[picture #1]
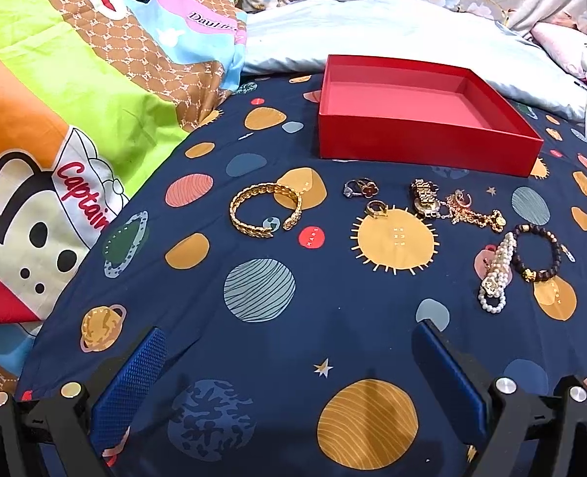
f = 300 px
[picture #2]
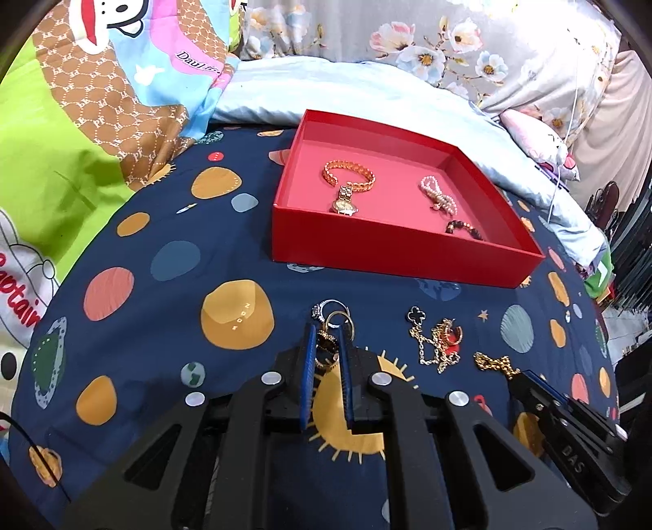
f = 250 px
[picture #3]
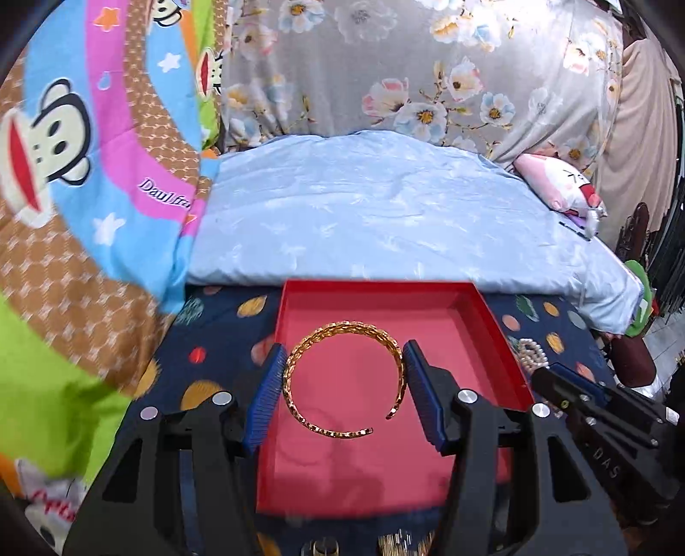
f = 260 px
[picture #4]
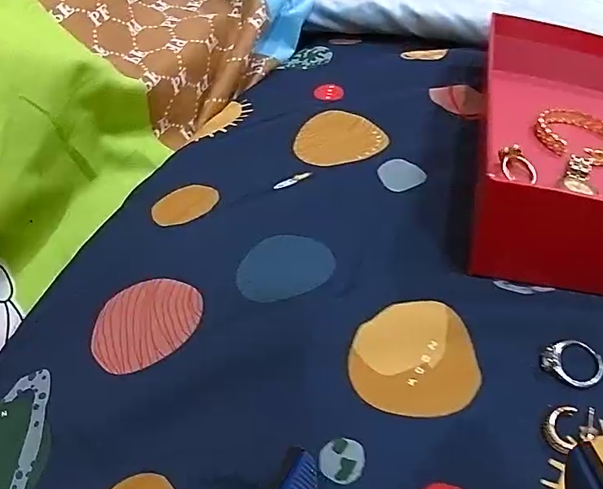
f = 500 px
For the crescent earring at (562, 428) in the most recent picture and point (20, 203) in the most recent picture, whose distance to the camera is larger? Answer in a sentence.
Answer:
Point (20, 203) in the most recent picture is farther.
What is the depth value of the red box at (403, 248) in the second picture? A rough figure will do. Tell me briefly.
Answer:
Looks like 16 cm.
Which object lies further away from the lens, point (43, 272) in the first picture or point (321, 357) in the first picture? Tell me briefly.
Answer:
Point (43, 272) in the first picture.
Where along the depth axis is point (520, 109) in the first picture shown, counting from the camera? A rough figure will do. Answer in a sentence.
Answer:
It's 39 cm away.
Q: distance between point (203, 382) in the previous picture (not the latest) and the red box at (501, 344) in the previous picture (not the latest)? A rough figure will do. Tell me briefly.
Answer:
approx 32 cm
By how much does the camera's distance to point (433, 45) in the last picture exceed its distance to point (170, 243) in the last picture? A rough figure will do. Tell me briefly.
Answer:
By about 16 cm.
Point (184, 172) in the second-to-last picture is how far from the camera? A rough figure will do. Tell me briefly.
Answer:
Estimated at 43 cm.
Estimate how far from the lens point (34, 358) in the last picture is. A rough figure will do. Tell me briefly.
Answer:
About 19 cm.
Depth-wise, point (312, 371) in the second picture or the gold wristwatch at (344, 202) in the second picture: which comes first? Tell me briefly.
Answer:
Looks like point (312, 371) in the second picture.
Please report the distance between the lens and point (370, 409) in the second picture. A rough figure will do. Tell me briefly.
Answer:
Looks like 7 cm.
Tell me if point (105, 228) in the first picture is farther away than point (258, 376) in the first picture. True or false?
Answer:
true
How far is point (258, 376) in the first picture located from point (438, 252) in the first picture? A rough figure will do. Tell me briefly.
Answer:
About 15 cm, straight-line.
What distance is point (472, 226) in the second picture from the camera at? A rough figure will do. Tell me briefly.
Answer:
25 cm or so.
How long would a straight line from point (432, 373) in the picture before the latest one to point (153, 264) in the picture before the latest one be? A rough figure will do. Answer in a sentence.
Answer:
It's about 34 cm.
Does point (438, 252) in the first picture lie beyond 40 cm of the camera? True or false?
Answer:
false
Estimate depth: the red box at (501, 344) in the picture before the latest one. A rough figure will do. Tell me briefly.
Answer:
Looks like 24 cm.
